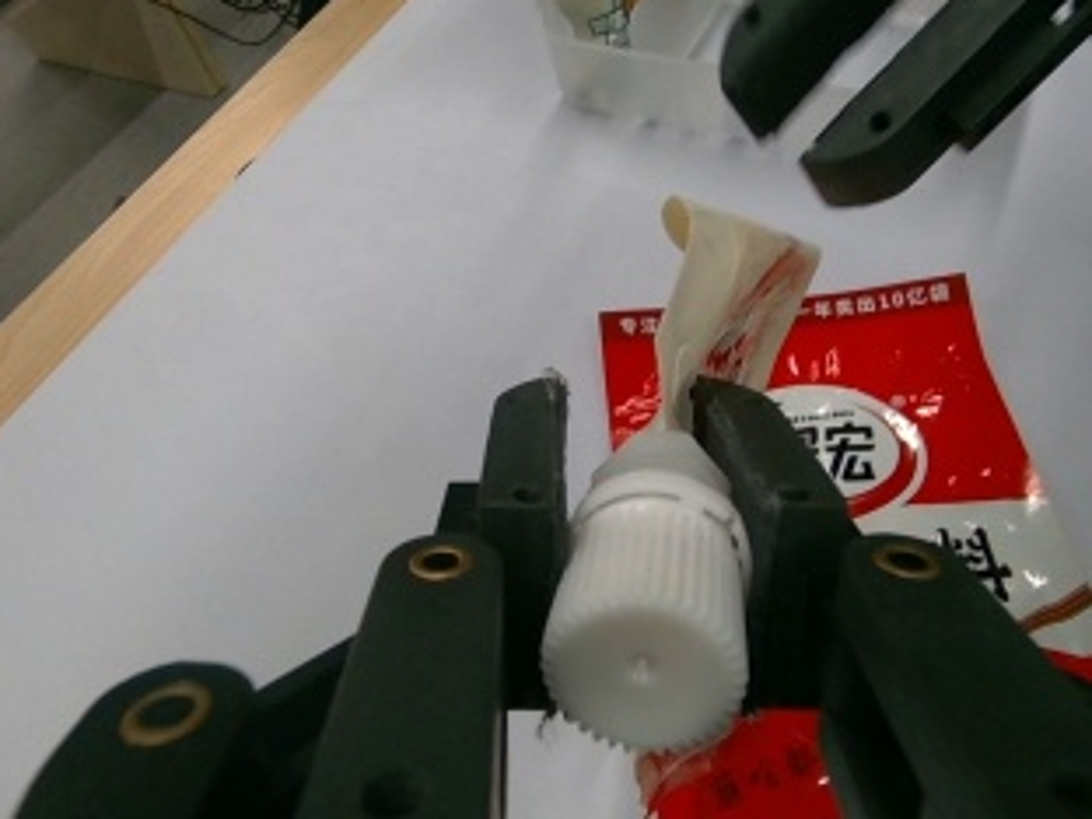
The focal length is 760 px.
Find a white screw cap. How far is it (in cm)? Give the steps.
Pixel: (645, 631)
Endpoints: (561, 589), (743, 589)
Size in pixels = 743 - 561 = 182 px
Real size ≈ 1.8 cm
Depth = focal length × real size / size in pixels = 760 × 1.8 / 182 = 7.5 cm
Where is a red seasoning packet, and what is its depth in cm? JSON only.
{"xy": [880, 390], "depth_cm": 30.9}
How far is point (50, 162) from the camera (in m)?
1.55
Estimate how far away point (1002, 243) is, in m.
0.34
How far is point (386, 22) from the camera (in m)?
0.52
